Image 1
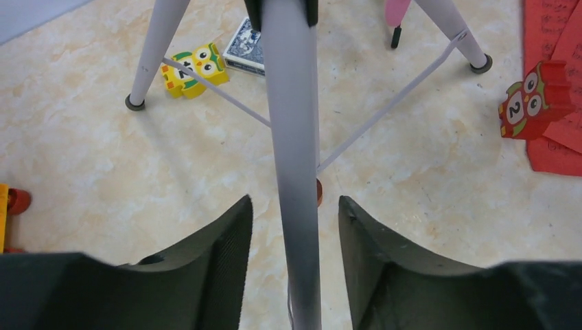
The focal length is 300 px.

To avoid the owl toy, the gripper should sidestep left.
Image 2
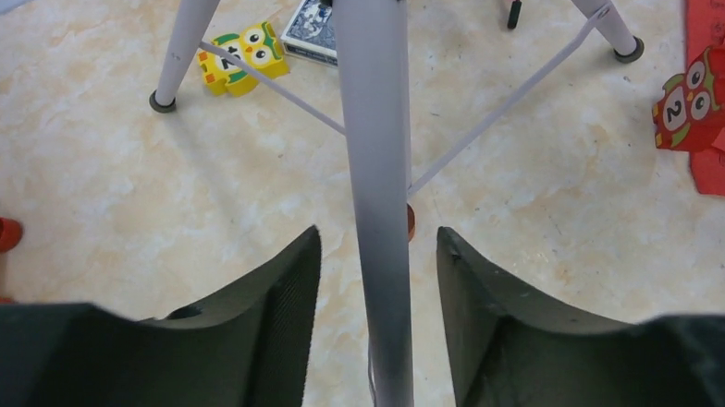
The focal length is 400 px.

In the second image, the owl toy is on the right.
